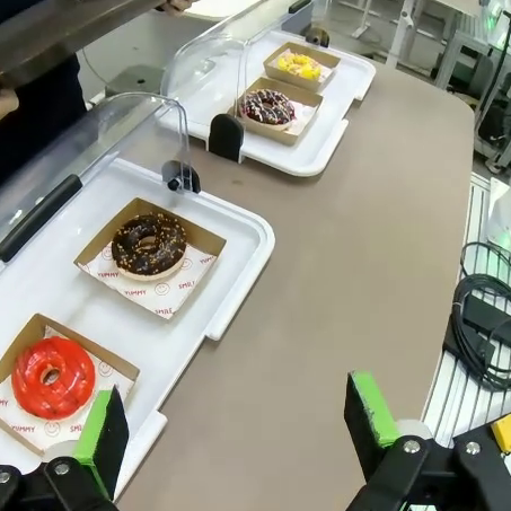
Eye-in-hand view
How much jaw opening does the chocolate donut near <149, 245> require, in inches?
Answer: The chocolate donut near <149, 245> is approximately 3.6 inches in width.
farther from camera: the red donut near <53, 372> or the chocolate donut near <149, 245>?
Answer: Of the two, the red donut near <53, 372> and the chocolate donut near <149, 245>, the farther is the chocolate donut.
